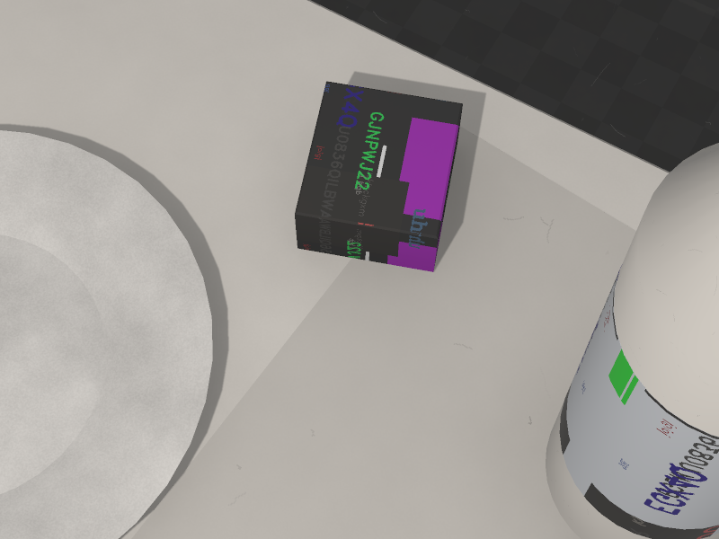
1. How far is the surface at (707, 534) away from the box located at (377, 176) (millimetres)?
185 mm
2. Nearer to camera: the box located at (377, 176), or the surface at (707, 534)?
the surface at (707, 534)
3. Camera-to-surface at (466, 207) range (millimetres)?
565 mm
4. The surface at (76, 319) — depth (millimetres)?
539 mm
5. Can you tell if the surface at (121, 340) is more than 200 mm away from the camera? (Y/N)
Y
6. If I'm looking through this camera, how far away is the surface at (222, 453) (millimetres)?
520 mm
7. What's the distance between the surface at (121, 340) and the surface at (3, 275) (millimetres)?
59 mm
